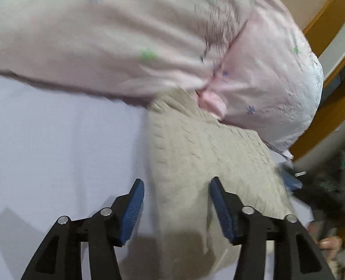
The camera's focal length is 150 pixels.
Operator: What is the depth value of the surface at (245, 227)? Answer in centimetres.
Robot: The depth is 6.6 centimetres.
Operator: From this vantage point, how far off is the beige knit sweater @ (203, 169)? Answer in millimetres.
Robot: I'd estimate 141 millimetres.
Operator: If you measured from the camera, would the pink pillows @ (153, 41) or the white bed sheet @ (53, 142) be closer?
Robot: The white bed sheet.
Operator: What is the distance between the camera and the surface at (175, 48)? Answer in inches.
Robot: I'd say 7.2 inches.
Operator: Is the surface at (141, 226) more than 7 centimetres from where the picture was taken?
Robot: yes
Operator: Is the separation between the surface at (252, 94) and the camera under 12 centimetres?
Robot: no
